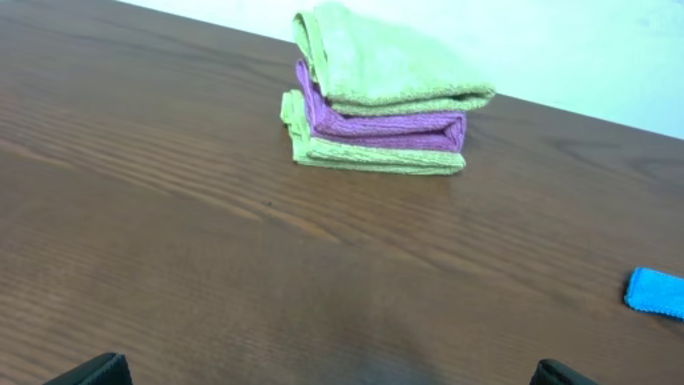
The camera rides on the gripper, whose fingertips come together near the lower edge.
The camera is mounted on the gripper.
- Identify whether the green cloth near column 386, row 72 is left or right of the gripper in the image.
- Right.
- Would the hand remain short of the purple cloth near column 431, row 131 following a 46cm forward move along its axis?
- No.
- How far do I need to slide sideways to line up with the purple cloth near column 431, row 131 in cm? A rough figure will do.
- Right 9cm.
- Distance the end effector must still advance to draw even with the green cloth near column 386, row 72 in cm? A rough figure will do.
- 30cm.
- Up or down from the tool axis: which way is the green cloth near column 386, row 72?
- Up.
